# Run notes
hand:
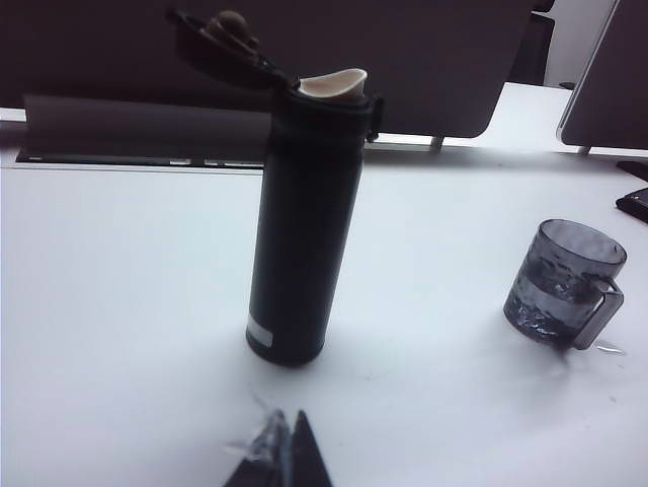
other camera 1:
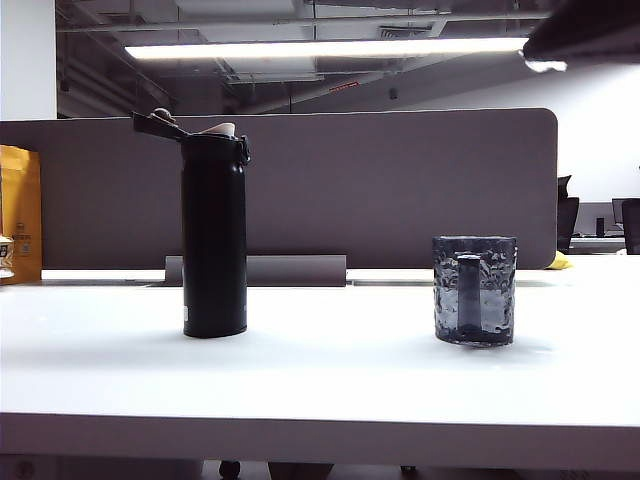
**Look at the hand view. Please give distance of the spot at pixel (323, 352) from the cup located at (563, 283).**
21.6 cm

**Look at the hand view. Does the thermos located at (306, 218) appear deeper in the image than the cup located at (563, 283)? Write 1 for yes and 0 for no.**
0

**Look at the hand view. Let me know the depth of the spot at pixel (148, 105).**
64.3 cm

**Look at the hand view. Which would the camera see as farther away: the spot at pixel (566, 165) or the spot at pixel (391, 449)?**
the spot at pixel (566, 165)

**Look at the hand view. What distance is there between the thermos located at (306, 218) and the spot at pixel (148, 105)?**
46.6 cm

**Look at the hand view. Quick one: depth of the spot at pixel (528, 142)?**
103.6 cm

